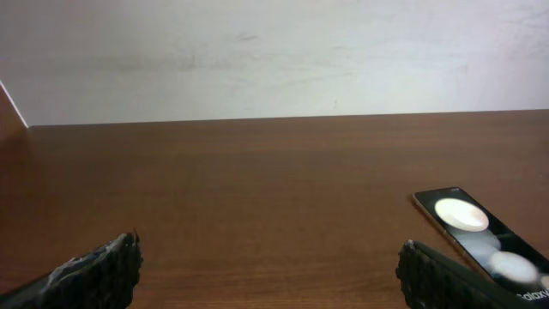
**Where is the phone at x=506, y=257 left-right relative to the gripper fingers, and how far?
1: 0.235 metres left
2: 0.235 metres right**
2

**Up or down from the gripper's aim in the wrist cam: how far to the phone at x=506, y=257?
1: 0.144 metres up
2: 0.144 metres down**
2

**What's the along-axis gap between the gripper tips and the phone at x=506, y=257?
1: 0.135 metres
2: 0.069 metres**
1

